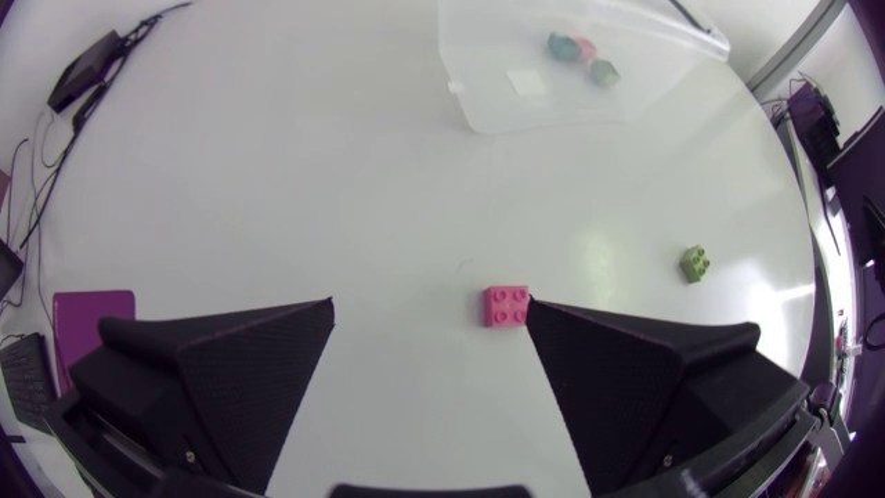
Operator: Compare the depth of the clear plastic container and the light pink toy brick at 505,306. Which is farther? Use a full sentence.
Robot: In terms of distance to the camera, between the clear plastic container and the light pink toy brick at 505,306 the larger belongs to the clear plastic container.
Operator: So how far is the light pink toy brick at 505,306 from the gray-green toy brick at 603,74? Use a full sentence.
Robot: Measured point to point, the light pink toy brick at 505,306 and the gray-green toy brick at 603,74 are 218 mm apart.
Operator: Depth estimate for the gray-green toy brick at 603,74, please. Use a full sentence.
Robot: From the look of it, the gray-green toy brick at 603,74 is 223 mm from the camera.
